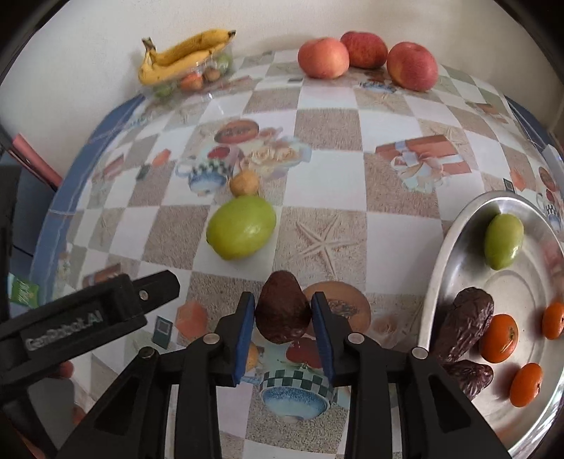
[request] Rotate the picture 270 degrees clockwise. Does the green mango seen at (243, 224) end up above or below the wrinkled dark fruit seen at (449, 345)?
[reply] Below
[request] Of the wrinkled dark fruit seen at (449, 345) or the green mango, which one would someone be wrong to call the one on the left in this photo?
[reply] The wrinkled dark fruit
